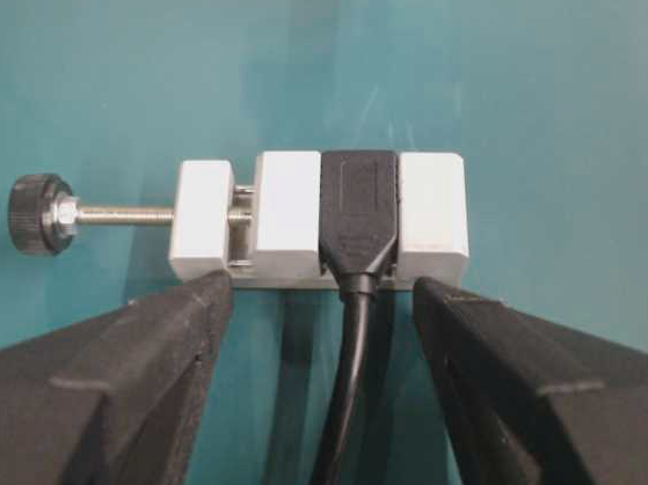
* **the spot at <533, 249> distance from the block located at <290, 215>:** 6.7 centimeters.
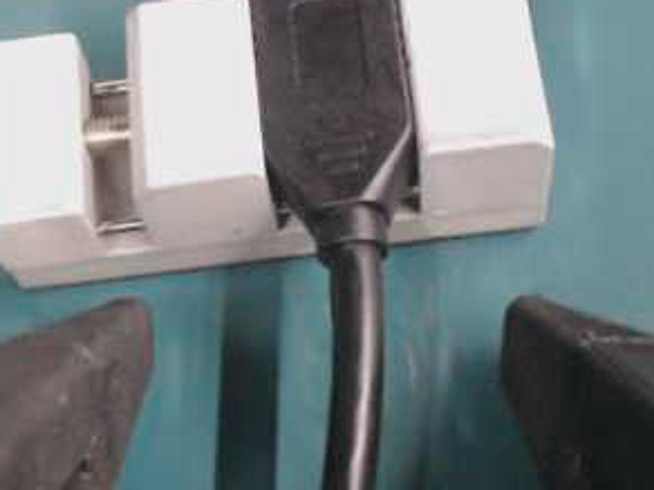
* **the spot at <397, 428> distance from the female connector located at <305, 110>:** 3.9 centimeters.
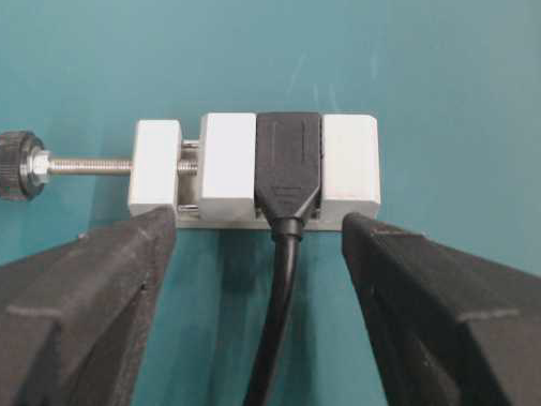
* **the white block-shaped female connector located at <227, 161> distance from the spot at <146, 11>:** 8.6 centimeters.
